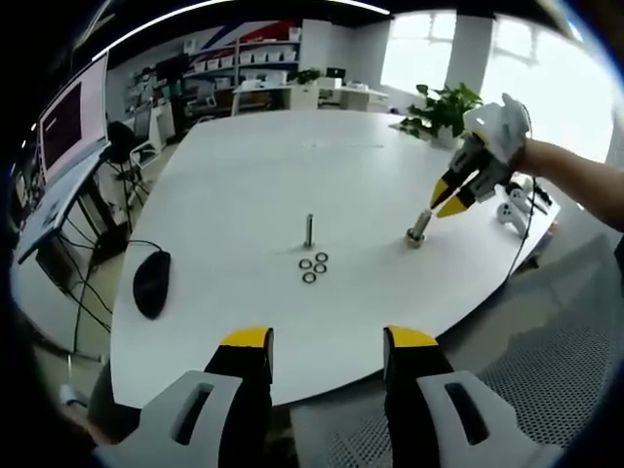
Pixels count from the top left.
range to the broad white table at (x=244, y=195): 40.2 centimetres
viewer distance to the point at (x=214, y=91): 333.1 centimetres
the point at (x=389, y=136)/the upright grey metal threaded stud at (x=309, y=230) closer to camera: The upright grey metal threaded stud at (x=309, y=230)
the black computer mouse at (x=151, y=283) depth estimate: 21.4 centimetres
the point at (x=177, y=208) compared to the point at (x=242, y=292), nearer: The point at (x=242, y=292)
farther target (the point at (x=330, y=316), the point at (x=198, y=114)): The point at (x=198, y=114)
range to the point at (x=428, y=316): 24.7 centimetres
